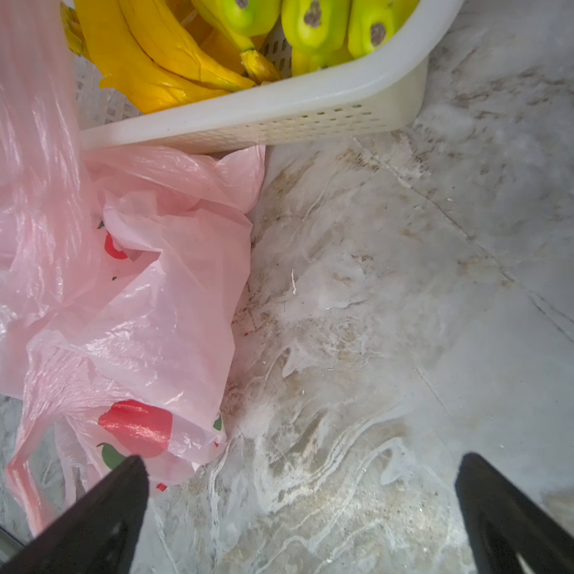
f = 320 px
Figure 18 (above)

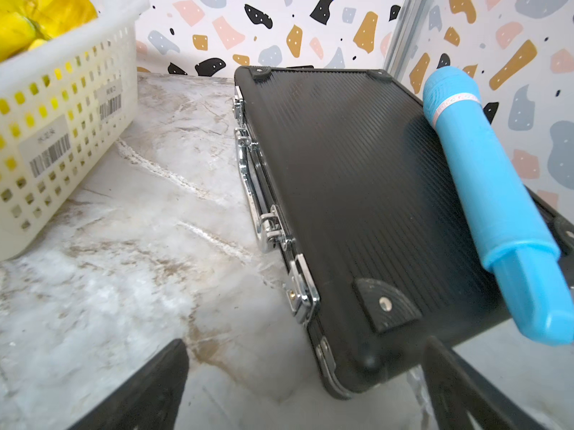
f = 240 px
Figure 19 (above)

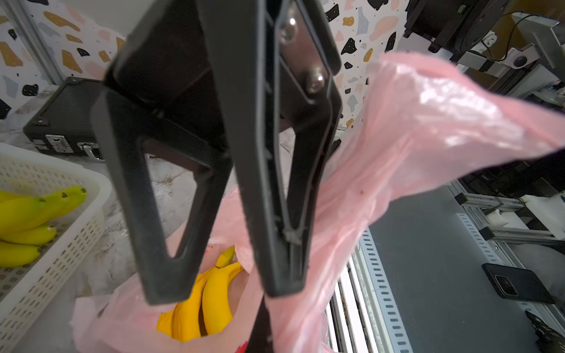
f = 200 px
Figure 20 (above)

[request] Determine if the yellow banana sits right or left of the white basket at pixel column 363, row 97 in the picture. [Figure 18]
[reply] Left.
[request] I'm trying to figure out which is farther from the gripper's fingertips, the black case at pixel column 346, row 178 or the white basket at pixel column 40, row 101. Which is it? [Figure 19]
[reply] The white basket.
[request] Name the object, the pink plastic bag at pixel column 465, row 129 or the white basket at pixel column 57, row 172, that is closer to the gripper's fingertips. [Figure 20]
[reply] The pink plastic bag.
